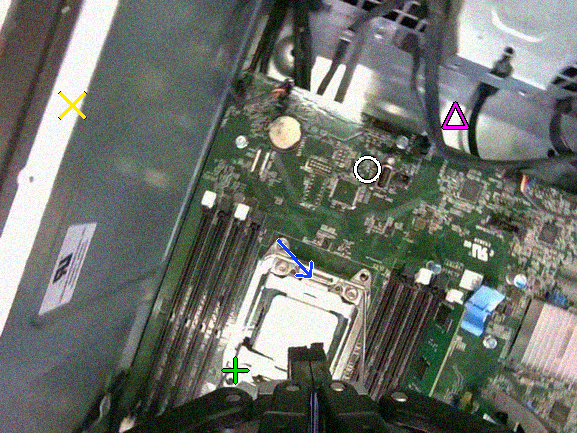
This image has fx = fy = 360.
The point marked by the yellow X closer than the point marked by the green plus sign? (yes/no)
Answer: Yes
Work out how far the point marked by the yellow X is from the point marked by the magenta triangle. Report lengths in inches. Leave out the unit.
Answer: 9.1
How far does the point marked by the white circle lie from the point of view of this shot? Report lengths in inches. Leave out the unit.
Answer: 8.9
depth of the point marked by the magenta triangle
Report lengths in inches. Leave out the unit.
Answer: 9.4
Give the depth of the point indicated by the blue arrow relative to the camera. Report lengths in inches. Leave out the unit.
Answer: 8.7
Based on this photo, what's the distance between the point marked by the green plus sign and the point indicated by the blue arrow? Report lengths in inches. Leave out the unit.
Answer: 3.0
